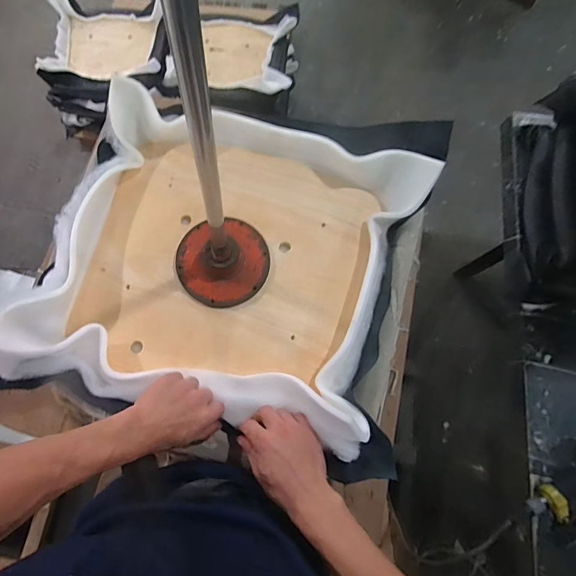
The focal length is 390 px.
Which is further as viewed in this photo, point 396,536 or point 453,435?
point 453,435

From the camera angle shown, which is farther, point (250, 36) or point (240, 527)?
point (250, 36)

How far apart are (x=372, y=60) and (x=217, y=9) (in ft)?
3.01

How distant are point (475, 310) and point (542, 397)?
928mm

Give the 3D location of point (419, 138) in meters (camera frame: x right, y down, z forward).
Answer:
(0.194, -0.230, 0.628)

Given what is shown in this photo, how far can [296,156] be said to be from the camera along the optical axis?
0.66 meters

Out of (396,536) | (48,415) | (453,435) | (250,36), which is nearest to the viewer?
(48,415)

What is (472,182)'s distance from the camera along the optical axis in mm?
2080

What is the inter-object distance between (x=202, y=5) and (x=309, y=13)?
2.109ft

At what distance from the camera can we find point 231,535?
0.37 meters

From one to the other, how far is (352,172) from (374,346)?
0.28 meters

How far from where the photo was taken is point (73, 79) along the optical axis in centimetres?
150.3

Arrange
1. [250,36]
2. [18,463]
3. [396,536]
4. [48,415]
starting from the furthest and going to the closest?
[250,36], [396,536], [48,415], [18,463]

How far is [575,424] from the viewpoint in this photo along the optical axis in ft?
3.23

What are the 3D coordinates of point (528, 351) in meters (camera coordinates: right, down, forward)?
(0.544, 0.141, 1.025)

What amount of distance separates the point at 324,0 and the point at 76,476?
274.6 centimetres

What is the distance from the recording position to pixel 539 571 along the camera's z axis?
2.953 feet

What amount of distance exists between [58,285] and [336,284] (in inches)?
16.60

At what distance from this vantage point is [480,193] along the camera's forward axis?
2.04m

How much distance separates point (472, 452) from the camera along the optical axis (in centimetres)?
178.1

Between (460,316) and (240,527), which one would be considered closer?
(240,527)

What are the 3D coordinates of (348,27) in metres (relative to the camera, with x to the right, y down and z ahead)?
(0.341, -1.541, 2.326)

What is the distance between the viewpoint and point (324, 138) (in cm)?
64.3
